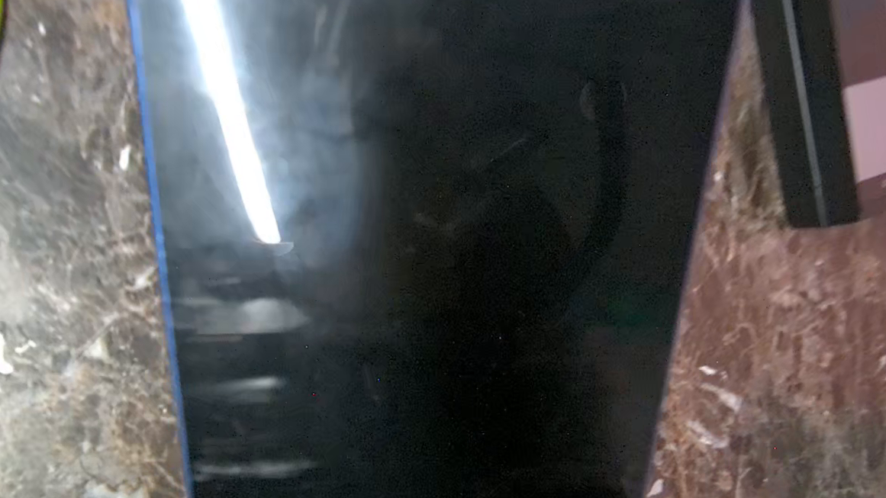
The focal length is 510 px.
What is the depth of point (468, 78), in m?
0.060
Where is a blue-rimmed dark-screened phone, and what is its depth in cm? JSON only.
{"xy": [435, 28], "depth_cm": 5.8}
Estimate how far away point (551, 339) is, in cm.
7.1
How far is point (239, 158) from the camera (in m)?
0.062
